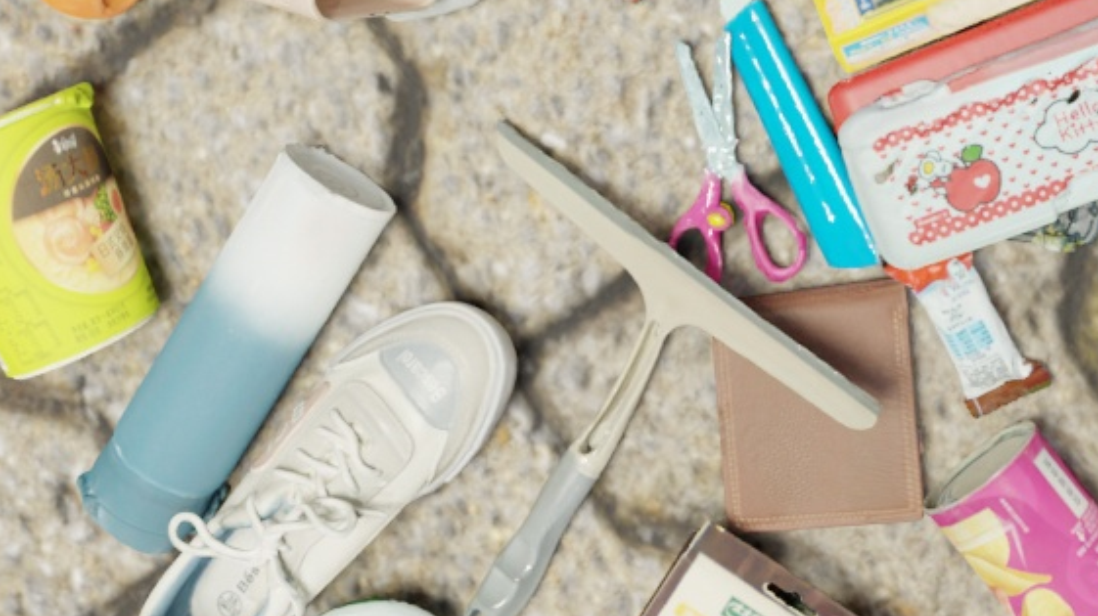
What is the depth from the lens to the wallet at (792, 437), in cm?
89.6
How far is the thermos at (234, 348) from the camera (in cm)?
90.7
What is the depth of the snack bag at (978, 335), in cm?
87.8
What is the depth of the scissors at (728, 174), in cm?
89.0
